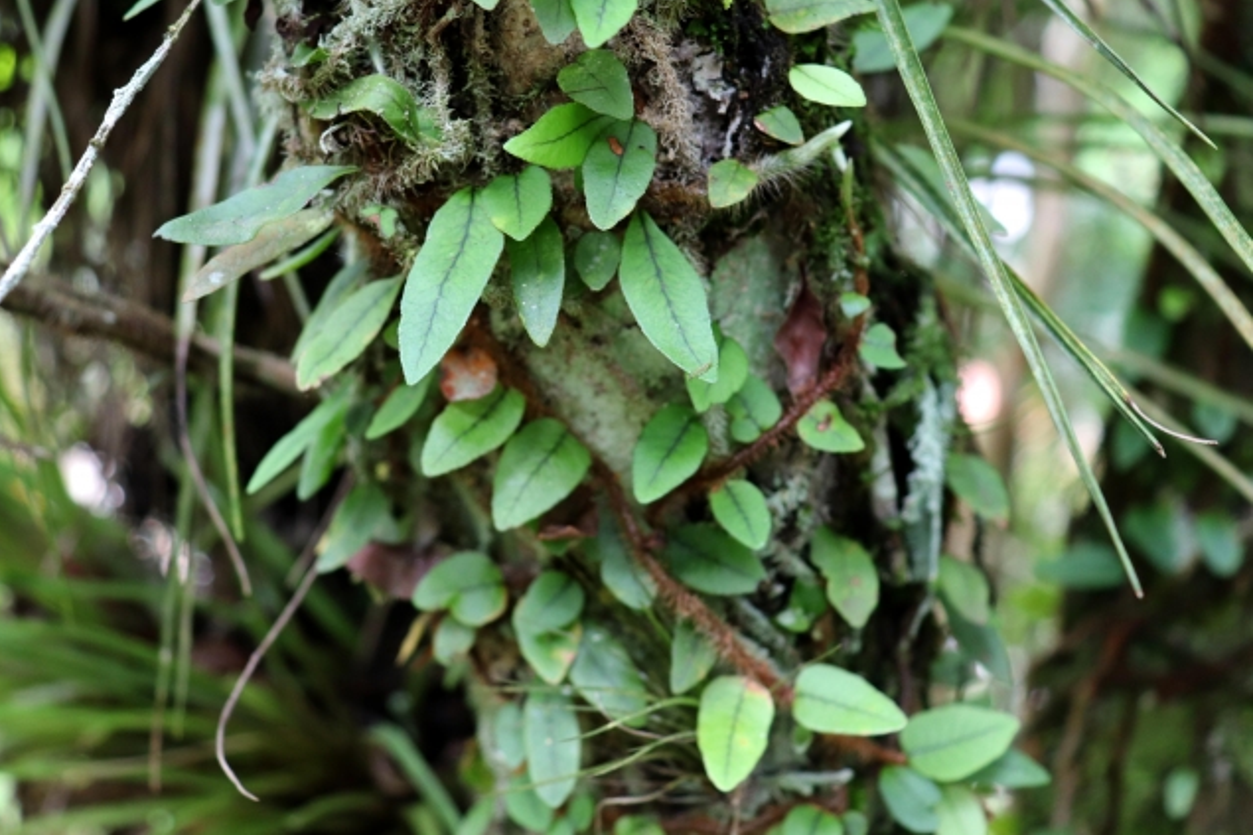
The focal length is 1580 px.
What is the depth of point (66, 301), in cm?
51.4
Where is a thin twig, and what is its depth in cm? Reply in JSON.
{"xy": [48, 222], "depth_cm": 35.7}
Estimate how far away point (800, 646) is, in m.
0.450
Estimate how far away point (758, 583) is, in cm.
43.6
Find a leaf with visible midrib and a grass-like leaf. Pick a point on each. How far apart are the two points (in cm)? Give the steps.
Leaf with visible midrib: at (251, 208), depth ≈ 37.9 cm
Grass-like leaf: at (952, 164), depth ≈ 38.0 cm
Gap across the image ≈ 16.8 cm
Depth gap = 38.0 − 37.9 = 0.1 cm
Distance = √(gap across the image² + depth gap²) = √(16.8² + 0.1²) = 16.8 cm
